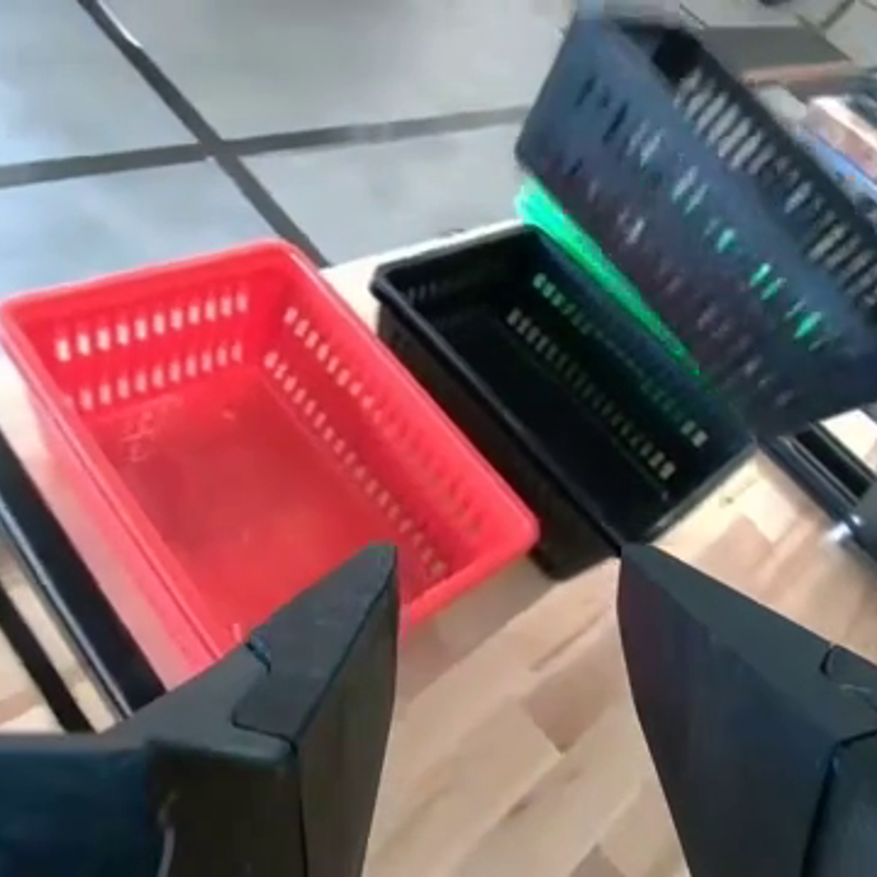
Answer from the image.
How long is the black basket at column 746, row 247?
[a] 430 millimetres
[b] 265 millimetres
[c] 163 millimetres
c
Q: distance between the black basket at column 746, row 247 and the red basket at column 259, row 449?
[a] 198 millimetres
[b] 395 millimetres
a
